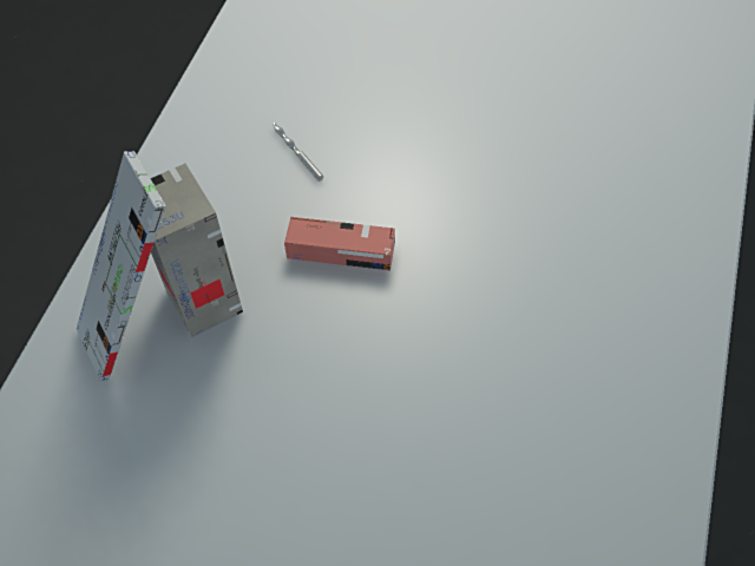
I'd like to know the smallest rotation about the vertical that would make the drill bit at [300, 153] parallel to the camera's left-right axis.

55 degrees

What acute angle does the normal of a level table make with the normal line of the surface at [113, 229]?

63 degrees

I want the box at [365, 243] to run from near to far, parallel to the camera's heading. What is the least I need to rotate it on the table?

81 degrees

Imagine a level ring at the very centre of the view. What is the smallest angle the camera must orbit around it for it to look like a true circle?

32 degrees

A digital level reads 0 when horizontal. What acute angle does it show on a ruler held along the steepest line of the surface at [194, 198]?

0 degrees

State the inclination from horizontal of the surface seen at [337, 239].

0 degrees

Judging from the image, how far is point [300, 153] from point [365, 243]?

0.123 metres

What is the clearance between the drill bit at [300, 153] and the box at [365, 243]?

0.055 metres

